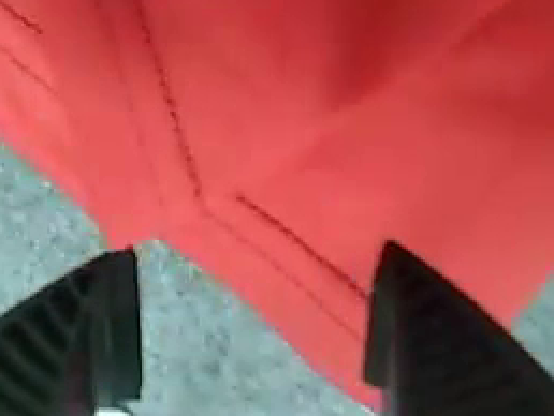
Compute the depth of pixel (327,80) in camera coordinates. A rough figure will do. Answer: About 17 centimetres.
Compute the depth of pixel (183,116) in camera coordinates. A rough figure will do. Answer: About 17 centimetres.
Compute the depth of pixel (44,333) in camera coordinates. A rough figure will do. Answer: About 11 centimetres.
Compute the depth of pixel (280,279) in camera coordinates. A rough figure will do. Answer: About 18 centimetres.
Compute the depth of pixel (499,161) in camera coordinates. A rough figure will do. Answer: About 18 centimetres.
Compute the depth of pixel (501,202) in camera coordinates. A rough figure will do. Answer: About 18 centimetres.
